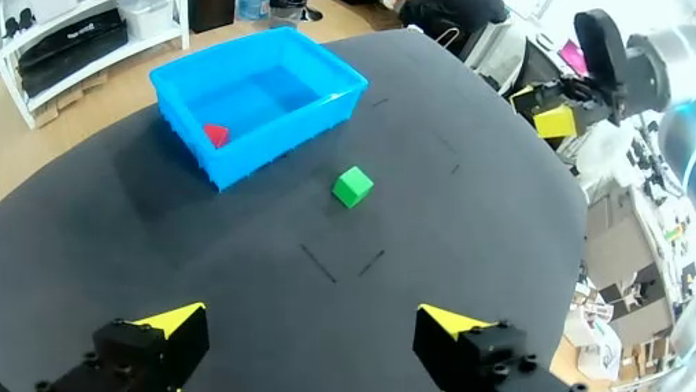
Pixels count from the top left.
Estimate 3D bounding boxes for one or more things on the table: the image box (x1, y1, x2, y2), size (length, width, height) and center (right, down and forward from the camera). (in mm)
green cube: [333, 166, 374, 208], [32, 30, 29], [4, -6, 325] mm

